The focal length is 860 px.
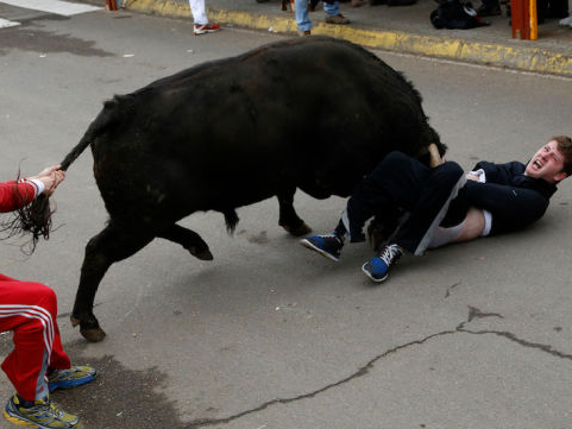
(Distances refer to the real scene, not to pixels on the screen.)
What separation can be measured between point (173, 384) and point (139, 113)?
136cm

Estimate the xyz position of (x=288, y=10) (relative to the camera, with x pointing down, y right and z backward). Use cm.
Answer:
(-273, 3, -1147)

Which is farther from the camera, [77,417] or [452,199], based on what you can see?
[452,199]

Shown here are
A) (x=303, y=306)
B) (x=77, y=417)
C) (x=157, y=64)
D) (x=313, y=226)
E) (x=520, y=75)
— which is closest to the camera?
(x=77, y=417)

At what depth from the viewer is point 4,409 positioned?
157 inches

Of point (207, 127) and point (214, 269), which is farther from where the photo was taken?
point (214, 269)

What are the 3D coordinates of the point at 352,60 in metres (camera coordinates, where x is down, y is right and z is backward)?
(-0.85, 0.36, -4.71)

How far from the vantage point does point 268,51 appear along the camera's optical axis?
4640 mm

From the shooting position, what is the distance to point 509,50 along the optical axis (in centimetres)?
853

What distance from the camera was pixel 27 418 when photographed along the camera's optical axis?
3.80m

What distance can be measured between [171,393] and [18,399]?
27.1 inches

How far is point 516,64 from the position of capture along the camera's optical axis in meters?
8.44

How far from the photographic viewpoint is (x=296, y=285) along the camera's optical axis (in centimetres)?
489

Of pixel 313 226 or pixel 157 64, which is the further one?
pixel 157 64

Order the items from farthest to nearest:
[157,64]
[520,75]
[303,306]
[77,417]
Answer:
[157,64] → [520,75] → [303,306] → [77,417]

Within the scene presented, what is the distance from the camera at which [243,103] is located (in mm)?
4469

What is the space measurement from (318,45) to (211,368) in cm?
184

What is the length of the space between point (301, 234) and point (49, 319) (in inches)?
84.8

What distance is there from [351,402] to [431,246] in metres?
1.60

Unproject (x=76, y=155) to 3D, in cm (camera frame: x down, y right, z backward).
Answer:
(-30, -104, -425)

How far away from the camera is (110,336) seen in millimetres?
4584

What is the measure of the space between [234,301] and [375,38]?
227 inches

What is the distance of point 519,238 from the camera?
16.6ft
